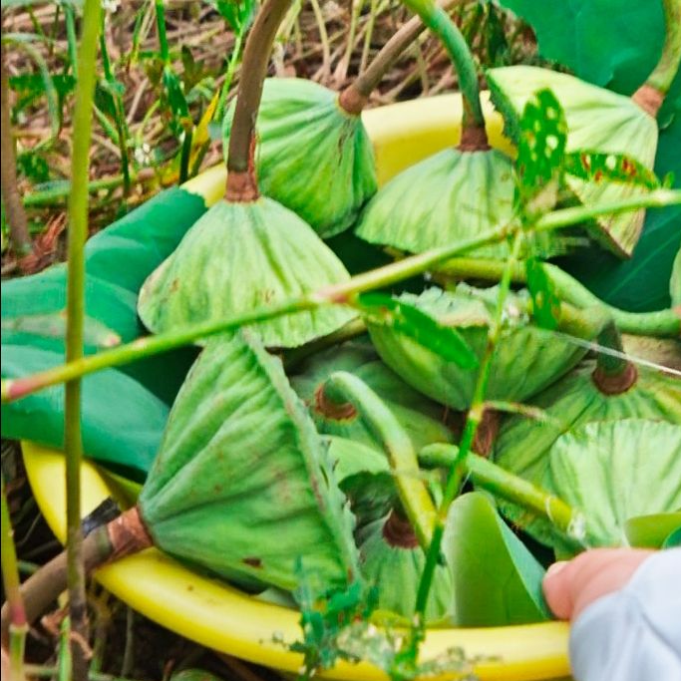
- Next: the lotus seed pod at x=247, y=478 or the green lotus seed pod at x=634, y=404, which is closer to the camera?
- I'd say the lotus seed pod.
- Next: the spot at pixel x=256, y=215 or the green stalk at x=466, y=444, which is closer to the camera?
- I'd say the green stalk at x=466, y=444.
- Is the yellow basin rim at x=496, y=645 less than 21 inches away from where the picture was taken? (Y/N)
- N
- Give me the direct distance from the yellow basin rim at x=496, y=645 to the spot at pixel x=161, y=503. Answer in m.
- Approximately 0.137 metres.
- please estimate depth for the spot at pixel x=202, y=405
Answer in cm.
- About 70.3 centimetres from the camera.
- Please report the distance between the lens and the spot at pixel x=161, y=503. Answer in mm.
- Maybe 694 millimetres.
